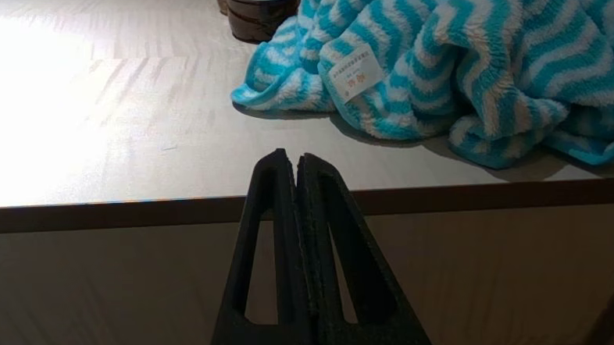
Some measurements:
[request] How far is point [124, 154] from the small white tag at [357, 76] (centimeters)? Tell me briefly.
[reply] 15.5cm or so.
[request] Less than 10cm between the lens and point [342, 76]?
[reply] nope
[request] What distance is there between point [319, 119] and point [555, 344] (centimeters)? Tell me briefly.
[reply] It comes to 26.5cm.
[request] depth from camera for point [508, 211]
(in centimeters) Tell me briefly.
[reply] Looks like 32.1cm.
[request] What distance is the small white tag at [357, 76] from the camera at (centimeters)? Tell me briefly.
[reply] It's 31.7cm away.
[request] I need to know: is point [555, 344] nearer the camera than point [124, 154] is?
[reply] nope
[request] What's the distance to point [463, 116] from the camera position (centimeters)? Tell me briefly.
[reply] 31.6cm.
